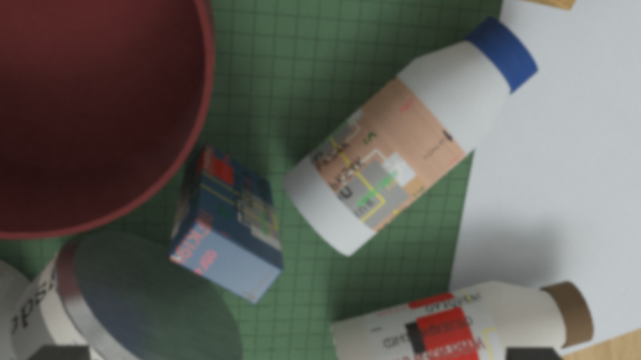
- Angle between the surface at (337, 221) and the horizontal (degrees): 6
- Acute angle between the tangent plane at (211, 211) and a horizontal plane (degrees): 90
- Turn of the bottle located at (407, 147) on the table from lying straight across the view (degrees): 42
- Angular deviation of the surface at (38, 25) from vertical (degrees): 90
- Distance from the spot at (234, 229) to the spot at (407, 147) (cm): 7.2
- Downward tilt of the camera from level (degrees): 66
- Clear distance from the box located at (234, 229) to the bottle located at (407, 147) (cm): 0.9
